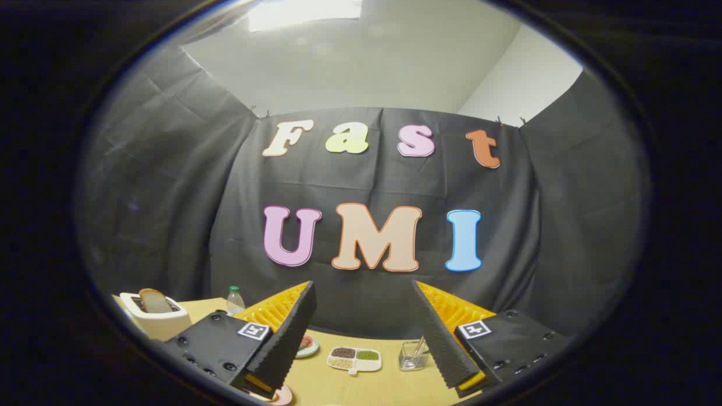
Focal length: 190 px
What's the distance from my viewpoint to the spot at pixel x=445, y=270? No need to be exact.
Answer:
65 cm
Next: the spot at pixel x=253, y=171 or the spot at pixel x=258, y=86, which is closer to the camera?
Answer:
the spot at pixel x=253, y=171
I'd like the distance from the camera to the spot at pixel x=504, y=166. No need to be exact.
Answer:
75 cm
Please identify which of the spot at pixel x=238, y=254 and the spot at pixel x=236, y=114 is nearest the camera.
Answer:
the spot at pixel x=238, y=254
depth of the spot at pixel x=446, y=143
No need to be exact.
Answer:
83 cm
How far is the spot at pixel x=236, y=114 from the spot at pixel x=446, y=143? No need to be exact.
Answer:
135 cm
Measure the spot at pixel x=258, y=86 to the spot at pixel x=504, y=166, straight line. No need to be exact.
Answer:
267 cm
